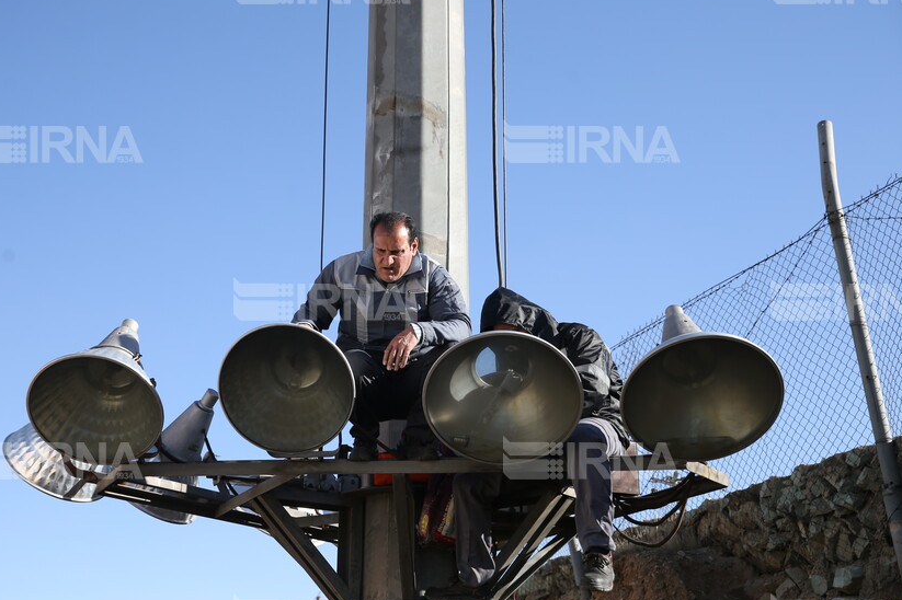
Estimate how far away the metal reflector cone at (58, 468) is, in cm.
393.4
